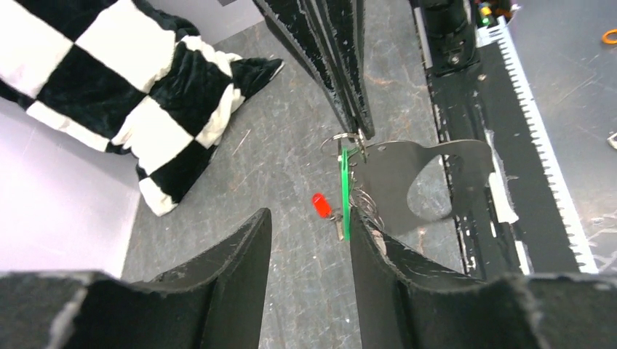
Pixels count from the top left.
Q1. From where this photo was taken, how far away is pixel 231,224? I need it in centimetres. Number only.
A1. 60.5

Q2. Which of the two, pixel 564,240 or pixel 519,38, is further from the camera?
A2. pixel 519,38

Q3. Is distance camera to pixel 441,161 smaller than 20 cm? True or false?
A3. False.

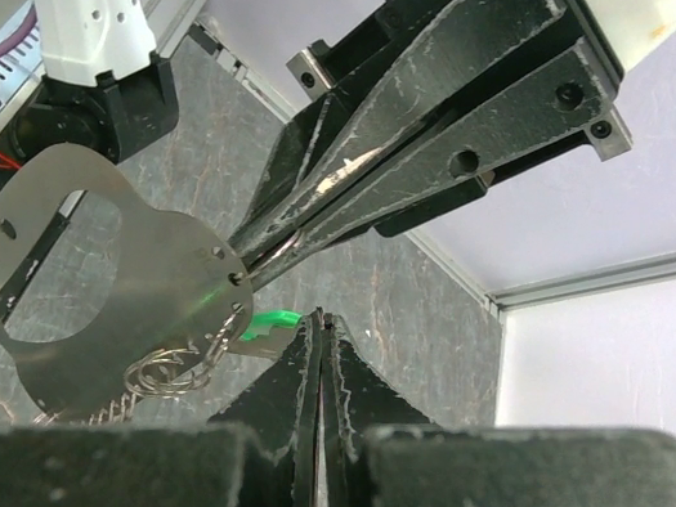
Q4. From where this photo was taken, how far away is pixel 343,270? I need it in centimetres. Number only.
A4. 72.2

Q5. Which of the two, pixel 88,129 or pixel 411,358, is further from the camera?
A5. pixel 411,358

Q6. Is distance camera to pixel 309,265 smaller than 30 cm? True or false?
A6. False.

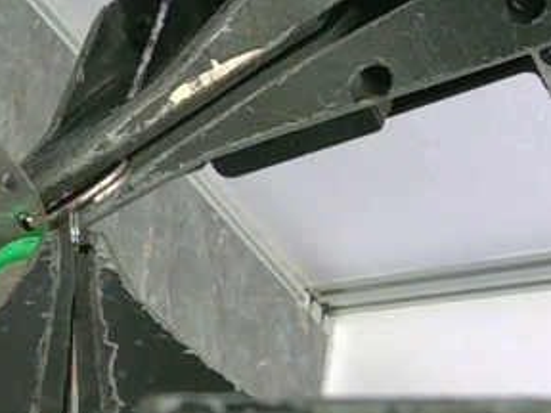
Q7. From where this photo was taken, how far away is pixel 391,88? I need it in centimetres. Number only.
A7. 18.2

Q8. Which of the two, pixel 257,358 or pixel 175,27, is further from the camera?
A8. pixel 257,358

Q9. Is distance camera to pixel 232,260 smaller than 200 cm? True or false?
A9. True.

